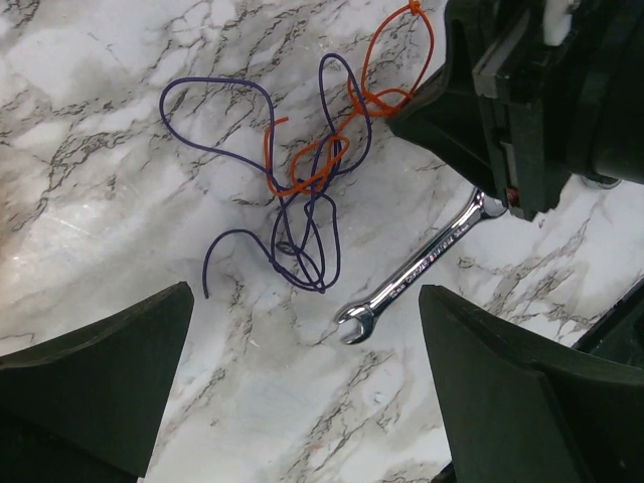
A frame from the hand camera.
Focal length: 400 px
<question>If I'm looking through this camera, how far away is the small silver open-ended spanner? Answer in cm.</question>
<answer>About 26.1 cm.</answer>
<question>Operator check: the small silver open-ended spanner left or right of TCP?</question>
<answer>Right.</answer>
